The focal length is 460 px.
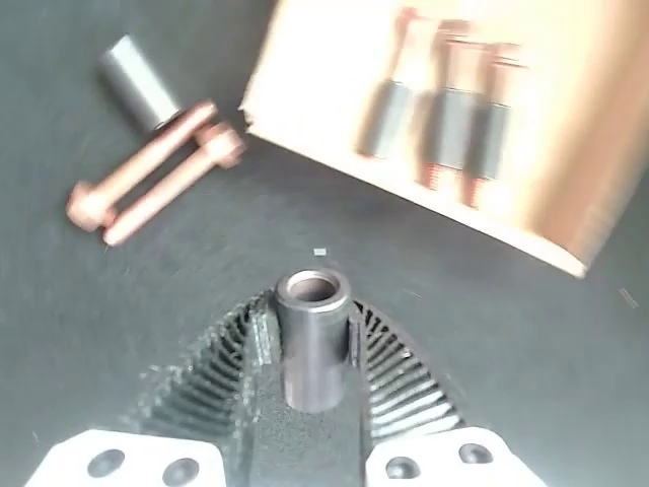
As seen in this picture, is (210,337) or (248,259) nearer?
(210,337)

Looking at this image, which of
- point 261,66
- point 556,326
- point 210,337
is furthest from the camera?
point 556,326

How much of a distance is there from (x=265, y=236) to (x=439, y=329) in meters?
0.115

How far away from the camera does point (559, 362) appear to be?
11.33 inches

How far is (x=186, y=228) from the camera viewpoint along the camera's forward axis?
0.229 m

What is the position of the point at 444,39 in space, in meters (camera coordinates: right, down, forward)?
(0.060, -0.097, 0.226)

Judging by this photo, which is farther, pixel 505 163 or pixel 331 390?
pixel 505 163

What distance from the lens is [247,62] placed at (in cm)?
21.8

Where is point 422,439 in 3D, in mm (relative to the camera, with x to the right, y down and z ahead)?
(18, 36, 82)

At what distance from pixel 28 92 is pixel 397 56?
0.169 m

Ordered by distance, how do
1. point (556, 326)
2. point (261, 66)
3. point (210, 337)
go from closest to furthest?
1. point (210, 337)
2. point (261, 66)
3. point (556, 326)

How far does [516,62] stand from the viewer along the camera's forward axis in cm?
23.4

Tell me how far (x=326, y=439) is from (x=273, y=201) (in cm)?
14.4

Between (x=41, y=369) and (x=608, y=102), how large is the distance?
1.038 ft

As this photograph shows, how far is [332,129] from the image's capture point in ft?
0.743

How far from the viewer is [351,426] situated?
270mm

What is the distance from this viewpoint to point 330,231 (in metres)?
0.243

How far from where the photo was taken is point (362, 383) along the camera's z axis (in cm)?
10.0

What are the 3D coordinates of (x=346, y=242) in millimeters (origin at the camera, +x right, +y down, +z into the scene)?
(14, 3, 246)

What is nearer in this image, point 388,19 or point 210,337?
point 210,337

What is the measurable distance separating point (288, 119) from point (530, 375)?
0.213 metres

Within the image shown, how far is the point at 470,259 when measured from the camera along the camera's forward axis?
26.2 centimetres

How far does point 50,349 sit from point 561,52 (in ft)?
0.984
